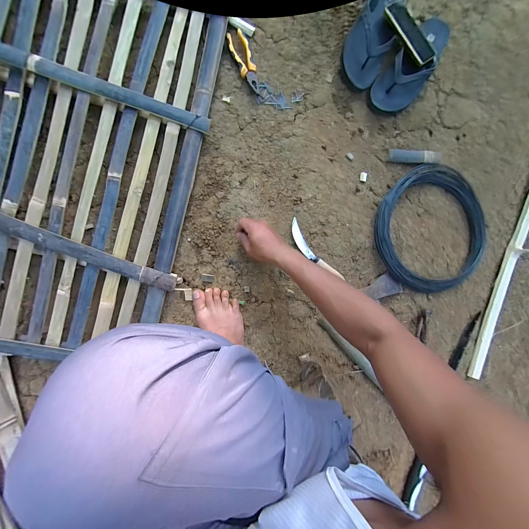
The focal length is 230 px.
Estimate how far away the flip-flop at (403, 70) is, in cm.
59.7
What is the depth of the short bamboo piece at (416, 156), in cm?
62.8
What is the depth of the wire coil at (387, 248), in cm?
61.5
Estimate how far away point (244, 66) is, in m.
0.553
